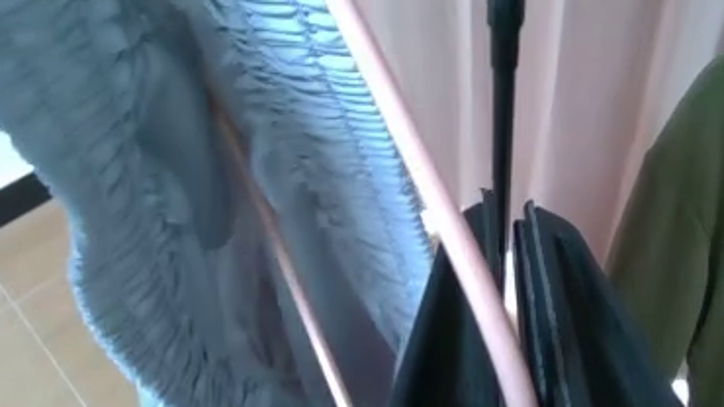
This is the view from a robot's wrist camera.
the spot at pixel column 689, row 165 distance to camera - 0.333 m.
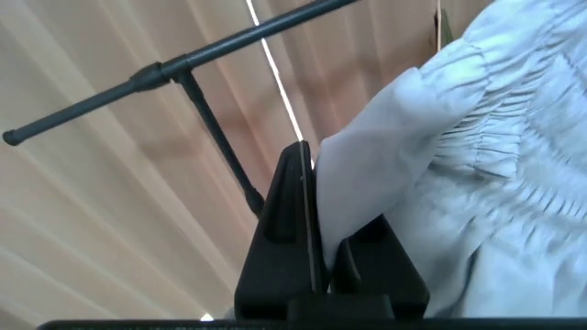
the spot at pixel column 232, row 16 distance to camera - 0.620 m.
